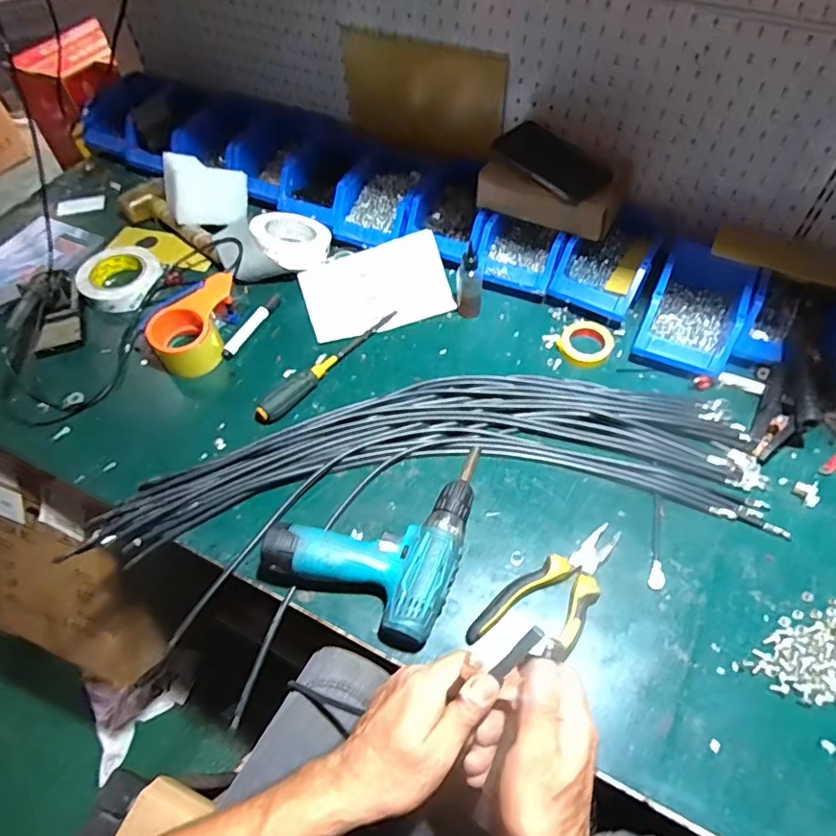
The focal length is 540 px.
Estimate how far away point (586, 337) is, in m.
0.747
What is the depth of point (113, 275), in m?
0.823
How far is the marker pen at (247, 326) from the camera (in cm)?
79.5
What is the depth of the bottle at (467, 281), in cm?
76.9
